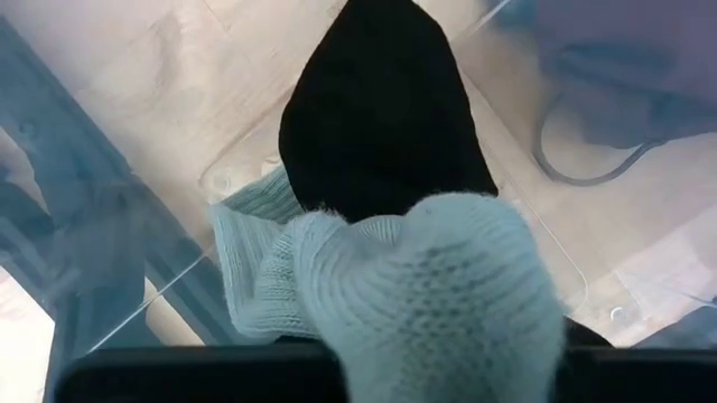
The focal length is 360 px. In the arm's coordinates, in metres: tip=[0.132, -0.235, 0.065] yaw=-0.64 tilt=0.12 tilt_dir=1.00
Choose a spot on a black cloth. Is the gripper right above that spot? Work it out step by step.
Black cloth: pixel (381, 112)
Where the gripper would land: (383, 209)
Gap right in the picture ≈ -0.003 m
Gap up in the picture ≈ 0.046 m
Picture right, in the arm's axes = (cos(yaw), sin(yaw)) = (cos(-0.64), sin(-0.64)) = (0.802, -0.597)
Picture up, in the arm's axes = (-sin(yaw), cos(yaw)) = (0.597, 0.802)
Move = gap right · picture right + gap up · picture up = -0.003 · (0.802, -0.597) + 0.046 · (0.597, 0.802) = (0.025, 0.039) m
Goal = tip + move = (0.132, -0.235) + (0.025, 0.039) = (0.157, -0.196) m
Distance to move = √(0.025² + 0.039²) = 0.046 m
Lined up (within 0.02 m)? 0.046 ≥ 0.02, so no
